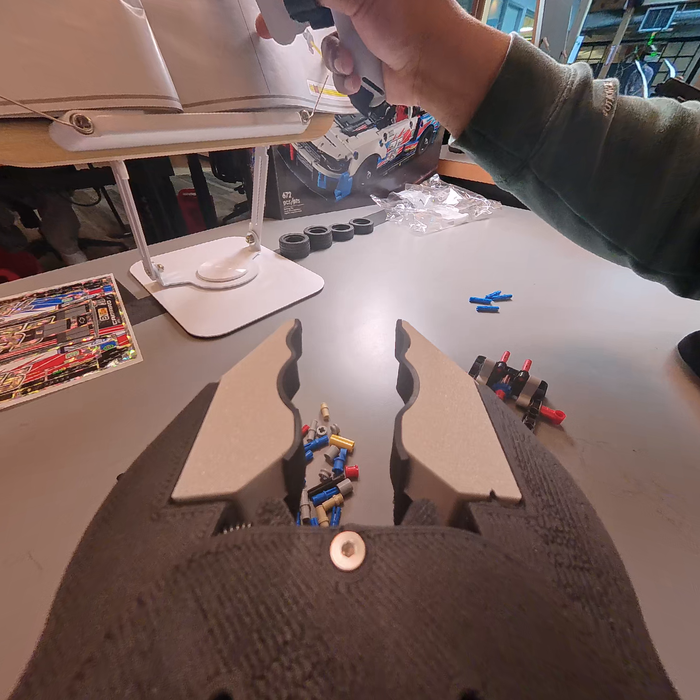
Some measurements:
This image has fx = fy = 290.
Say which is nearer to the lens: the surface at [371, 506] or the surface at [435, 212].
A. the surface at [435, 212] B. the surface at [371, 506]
B
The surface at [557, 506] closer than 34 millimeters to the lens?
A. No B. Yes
A
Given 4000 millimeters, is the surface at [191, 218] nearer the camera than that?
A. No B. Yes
B
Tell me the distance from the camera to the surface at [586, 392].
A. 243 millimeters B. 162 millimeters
A
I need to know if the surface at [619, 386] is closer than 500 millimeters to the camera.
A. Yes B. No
A
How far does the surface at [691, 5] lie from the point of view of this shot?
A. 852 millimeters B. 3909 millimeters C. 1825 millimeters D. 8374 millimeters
B
